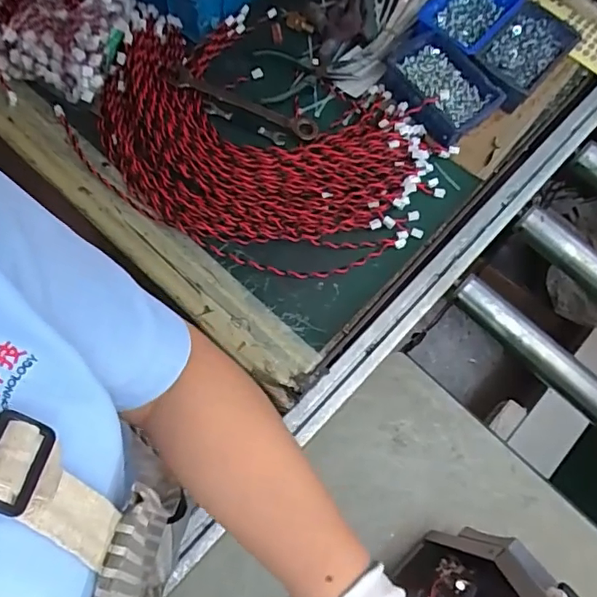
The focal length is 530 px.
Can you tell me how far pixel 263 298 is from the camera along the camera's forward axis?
0.648 meters

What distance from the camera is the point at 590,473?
1.233m

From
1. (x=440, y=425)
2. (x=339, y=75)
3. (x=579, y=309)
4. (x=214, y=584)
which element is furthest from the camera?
(x=579, y=309)

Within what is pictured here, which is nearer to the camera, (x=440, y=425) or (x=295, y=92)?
(x=440, y=425)

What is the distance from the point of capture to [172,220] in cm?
66.1

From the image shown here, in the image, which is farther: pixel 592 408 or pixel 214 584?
pixel 592 408

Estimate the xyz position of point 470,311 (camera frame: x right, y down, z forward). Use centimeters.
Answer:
(23.4, 1.8, 72.0)

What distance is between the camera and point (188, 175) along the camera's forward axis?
0.673 meters

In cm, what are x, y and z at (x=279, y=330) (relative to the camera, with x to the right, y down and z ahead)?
(-2.3, 3.8, 63.9)

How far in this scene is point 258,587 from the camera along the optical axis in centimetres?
56.2

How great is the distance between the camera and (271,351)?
0.625m

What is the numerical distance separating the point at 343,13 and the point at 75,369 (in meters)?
0.713

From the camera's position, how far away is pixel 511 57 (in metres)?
0.772

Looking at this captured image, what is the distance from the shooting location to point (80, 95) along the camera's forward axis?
0.706 meters

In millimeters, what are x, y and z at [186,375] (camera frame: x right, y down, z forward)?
(-68, 47, 322)

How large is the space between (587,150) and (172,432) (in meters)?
0.759

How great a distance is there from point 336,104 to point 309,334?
342mm

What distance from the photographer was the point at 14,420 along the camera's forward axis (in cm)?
21.7

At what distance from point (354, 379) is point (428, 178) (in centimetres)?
28.7

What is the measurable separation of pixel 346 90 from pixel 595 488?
1.091m

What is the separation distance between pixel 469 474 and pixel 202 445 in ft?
1.347

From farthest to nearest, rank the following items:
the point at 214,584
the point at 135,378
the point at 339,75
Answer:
the point at 339,75
the point at 214,584
the point at 135,378
